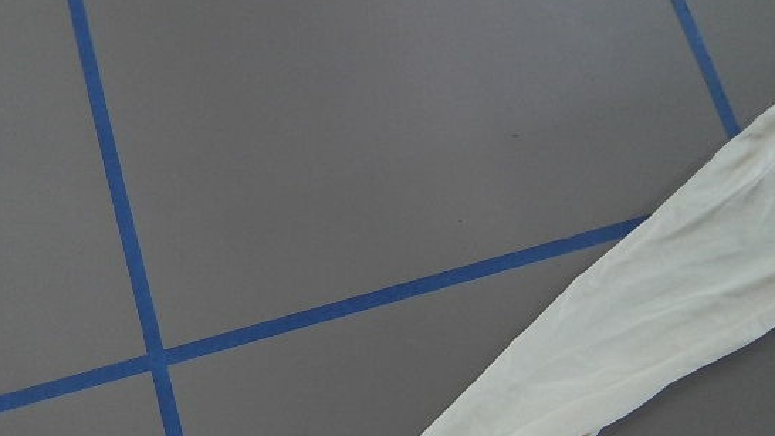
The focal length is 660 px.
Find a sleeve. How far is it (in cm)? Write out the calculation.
Position in the image: (711, 273)
Edges: (573, 283), (665, 386)
Size in pixels = sqrt((665 - 573)^2 + (386 - 283)^2) = 138 px
Physical size: about 8.0 cm
Distance = focal length * physical size / size in pixels = 660 * 8.0 / 138 = 38.3 cm
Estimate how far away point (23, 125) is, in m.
0.42
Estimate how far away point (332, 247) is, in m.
0.41
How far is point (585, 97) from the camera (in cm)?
44.1
